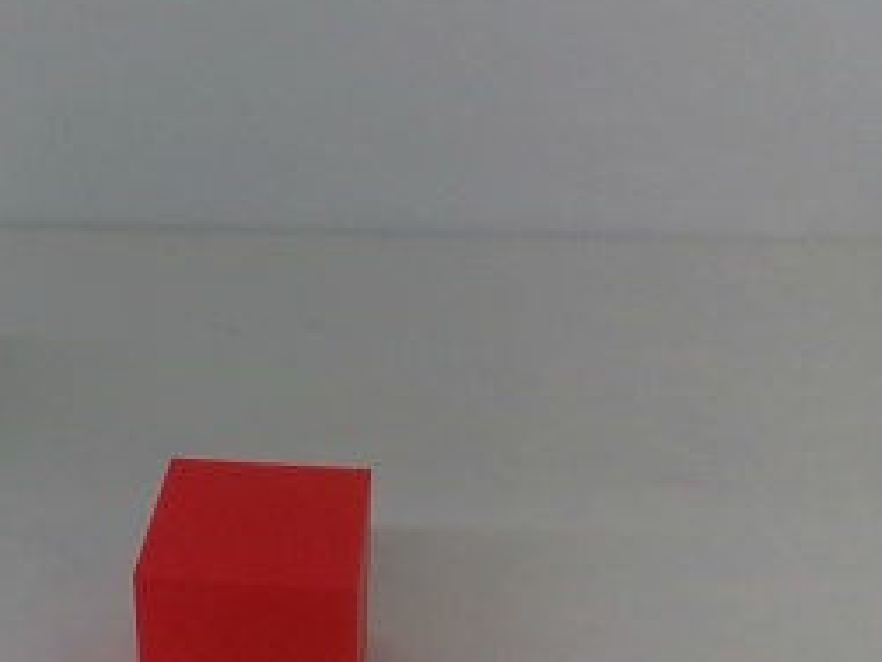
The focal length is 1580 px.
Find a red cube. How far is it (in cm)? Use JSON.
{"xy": [257, 544], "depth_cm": 35.8}
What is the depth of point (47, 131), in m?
0.65
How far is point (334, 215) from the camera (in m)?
0.66
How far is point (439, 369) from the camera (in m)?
0.55
